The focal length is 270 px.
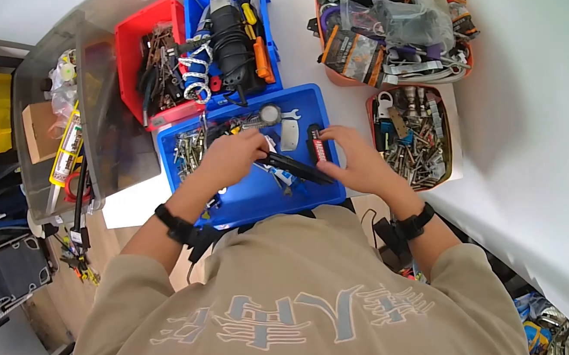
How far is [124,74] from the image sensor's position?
585 millimetres

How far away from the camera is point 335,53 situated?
1.545 ft

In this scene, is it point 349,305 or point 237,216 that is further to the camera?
point 237,216

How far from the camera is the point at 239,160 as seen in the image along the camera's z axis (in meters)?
0.420

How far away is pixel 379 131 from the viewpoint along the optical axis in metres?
0.608

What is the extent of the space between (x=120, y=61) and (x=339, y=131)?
0.596 metres

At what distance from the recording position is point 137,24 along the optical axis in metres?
0.554

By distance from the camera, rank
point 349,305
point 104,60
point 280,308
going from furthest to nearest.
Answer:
point 104,60, point 280,308, point 349,305

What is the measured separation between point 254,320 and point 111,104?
61.1cm

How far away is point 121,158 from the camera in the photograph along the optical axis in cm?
57.2

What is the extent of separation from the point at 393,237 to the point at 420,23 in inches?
16.07

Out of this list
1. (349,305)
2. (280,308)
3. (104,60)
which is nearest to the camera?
(349,305)

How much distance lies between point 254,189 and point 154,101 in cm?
36.9

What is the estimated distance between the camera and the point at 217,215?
714 mm

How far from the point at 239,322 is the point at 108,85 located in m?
0.651

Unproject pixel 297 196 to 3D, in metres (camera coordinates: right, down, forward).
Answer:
(0.034, 0.049, 0.696)

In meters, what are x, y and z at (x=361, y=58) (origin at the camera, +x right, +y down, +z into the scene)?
(0.153, -0.237, 0.473)

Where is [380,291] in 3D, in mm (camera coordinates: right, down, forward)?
(105, 124, 256)

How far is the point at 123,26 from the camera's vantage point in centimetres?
54.5

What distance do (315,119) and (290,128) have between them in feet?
0.252

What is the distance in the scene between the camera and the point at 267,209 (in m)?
0.710
